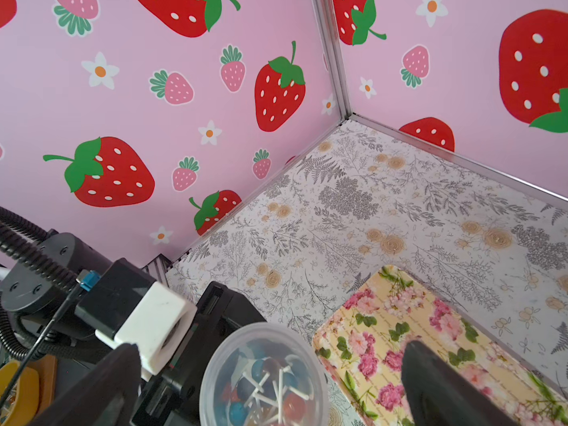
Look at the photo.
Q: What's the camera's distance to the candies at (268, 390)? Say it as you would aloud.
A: One hundred sixty-nine millimetres.
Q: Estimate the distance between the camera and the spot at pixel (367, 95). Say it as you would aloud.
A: Seven hundred eighty-five millimetres.
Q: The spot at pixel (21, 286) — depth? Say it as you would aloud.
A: One hundred ninety-five millimetres.
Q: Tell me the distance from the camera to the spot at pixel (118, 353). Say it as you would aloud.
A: Eighty-three millimetres.
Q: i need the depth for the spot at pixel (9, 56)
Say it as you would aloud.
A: Four hundred thirty-two millimetres.
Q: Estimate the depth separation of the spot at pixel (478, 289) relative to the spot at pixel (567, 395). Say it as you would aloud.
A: One hundred two millimetres.
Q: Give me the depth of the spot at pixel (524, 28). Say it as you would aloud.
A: Four hundred twenty millimetres.
